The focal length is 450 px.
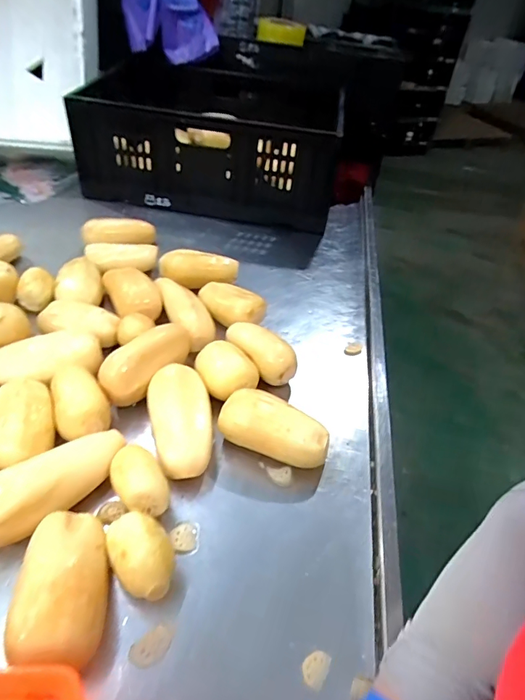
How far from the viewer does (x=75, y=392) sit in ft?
1.890

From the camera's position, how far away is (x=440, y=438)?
1724 millimetres

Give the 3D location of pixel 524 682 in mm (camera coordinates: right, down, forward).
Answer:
(124, 158, 212)

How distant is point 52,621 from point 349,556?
309 millimetres

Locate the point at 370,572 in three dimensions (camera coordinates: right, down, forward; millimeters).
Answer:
(121, 249, 500)

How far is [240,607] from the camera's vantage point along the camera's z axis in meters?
0.469

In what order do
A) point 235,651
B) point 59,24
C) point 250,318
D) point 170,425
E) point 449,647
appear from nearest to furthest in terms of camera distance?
point 449,647
point 235,651
point 170,425
point 250,318
point 59,24

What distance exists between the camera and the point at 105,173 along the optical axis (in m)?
1.084

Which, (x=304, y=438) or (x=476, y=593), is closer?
(x=476, y=593)

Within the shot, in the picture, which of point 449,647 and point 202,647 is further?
point 202,647

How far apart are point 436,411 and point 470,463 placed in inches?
10.11

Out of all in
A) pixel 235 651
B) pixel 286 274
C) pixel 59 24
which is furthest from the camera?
pixel 59 24

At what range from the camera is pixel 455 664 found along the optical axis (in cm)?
34.4

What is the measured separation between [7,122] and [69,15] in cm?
37.3

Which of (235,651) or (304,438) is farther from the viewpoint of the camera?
(304,438)

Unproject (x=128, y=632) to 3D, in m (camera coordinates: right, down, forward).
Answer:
(-0.132, 0.280, 0.442)

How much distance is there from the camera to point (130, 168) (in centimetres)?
106.8

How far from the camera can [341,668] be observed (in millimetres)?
431

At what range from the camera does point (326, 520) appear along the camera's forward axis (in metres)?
0.546

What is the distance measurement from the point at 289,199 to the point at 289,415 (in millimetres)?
659

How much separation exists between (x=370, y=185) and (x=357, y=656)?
1.145 meters

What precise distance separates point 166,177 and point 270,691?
1.000 metres

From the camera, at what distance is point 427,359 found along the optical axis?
206.7 centimetres
